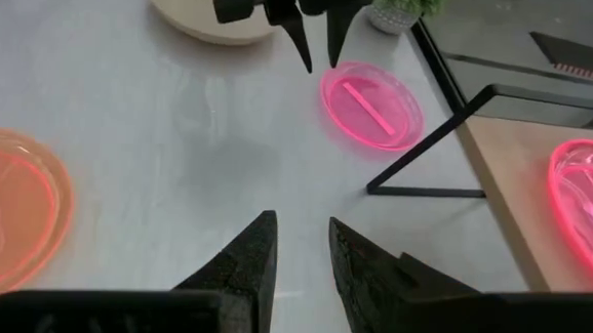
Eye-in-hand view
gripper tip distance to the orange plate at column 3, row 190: 28.7cm.
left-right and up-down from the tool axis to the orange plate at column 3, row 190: Left by 23.3cm and down by 6.0cm.
